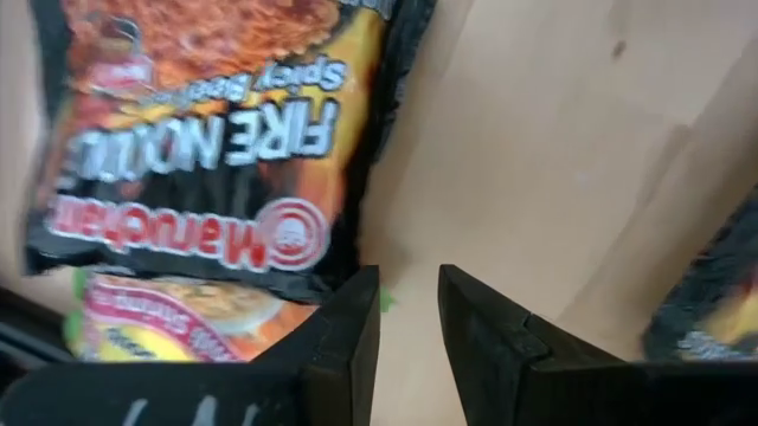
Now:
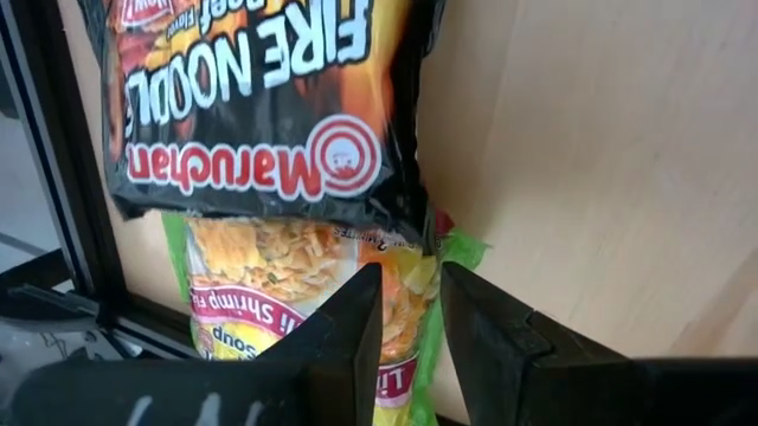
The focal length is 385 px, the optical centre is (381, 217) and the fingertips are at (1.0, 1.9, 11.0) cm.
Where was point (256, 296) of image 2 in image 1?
[173, 305]
